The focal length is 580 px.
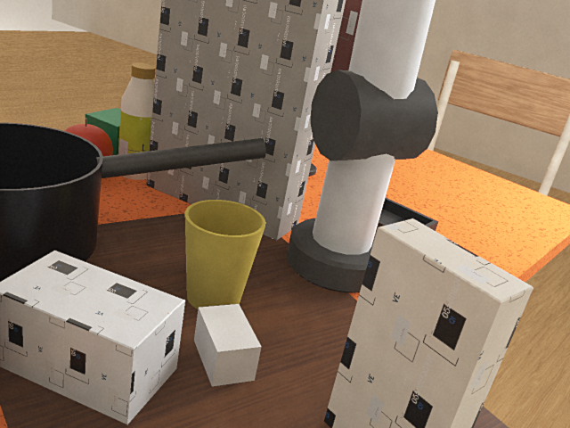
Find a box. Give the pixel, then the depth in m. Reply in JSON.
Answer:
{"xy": [89, 333], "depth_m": 0.383}

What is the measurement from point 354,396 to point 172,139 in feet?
1.39

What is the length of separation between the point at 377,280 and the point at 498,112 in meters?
1.57

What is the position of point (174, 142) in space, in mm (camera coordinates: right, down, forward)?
(-137, -89, 715)

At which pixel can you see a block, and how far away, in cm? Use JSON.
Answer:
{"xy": [226, 344], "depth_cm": 44.5}

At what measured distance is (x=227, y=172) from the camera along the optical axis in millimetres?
690

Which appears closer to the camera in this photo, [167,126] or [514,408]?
[167,126]

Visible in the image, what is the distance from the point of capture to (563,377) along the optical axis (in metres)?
1.80

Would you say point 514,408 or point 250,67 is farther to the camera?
point 514,408

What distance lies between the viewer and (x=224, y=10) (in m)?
0.63

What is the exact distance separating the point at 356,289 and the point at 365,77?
0.22 m

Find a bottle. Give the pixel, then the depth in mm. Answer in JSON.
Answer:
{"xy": [137, 113], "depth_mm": 733}

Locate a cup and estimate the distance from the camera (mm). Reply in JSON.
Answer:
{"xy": [217, 253], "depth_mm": 498}

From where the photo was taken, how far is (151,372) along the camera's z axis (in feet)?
1.36

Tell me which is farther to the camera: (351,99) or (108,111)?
(108,111)

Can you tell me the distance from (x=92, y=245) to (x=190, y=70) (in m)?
0.23

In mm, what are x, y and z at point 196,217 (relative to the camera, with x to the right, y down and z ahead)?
(-83, 3, 539)

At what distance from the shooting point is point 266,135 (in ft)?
2.13

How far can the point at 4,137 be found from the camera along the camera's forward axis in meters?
0.61

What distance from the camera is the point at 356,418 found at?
409 millimetres

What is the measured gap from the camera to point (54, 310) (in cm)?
39.4
